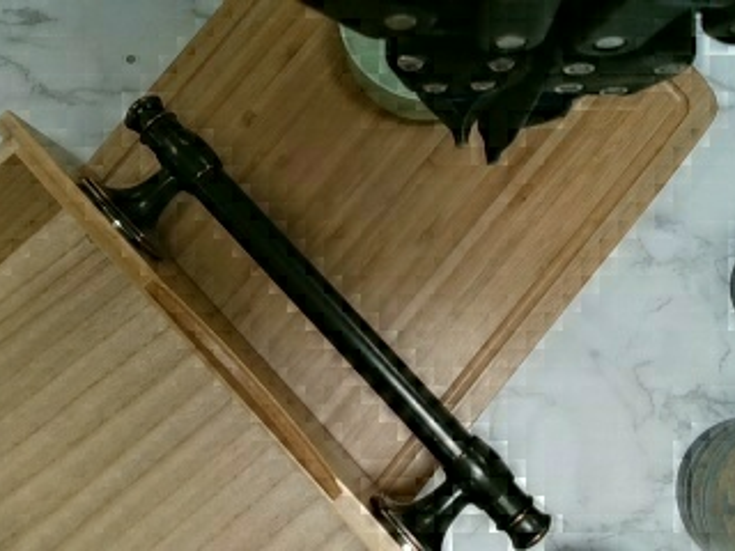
> What's the camera's distance to pixel (106, 159)?
~460 mm
> From the camera, how far is the long black handle at (318, 308)?
~377 mm
